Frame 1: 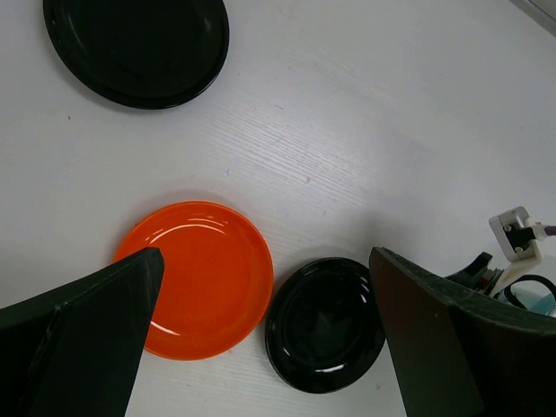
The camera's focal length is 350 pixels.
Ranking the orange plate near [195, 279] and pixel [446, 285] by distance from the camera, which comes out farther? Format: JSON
{"result": "orange plate near [195, 279]"}
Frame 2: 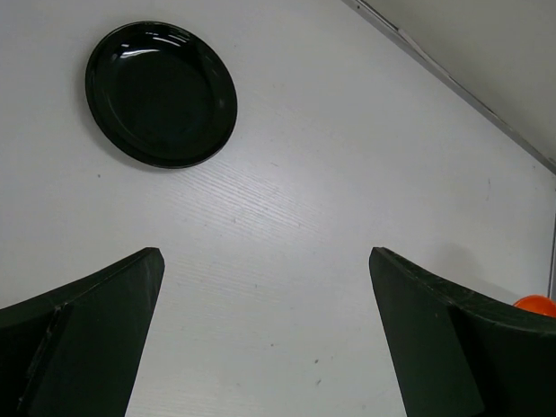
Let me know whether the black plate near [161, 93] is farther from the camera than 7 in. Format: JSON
{"result": true}
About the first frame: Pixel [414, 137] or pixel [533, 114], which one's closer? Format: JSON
{"result": "pixel [414, 137]"}
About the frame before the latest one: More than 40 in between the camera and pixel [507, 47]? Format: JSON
{"result": false}
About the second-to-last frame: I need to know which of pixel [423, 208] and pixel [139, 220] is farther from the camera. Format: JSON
{"result": "pixel [423, 208]"}
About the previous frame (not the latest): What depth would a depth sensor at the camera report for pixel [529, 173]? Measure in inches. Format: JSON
{"result_in": 19.6}
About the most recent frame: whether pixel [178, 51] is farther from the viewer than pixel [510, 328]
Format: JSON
{"result": true}
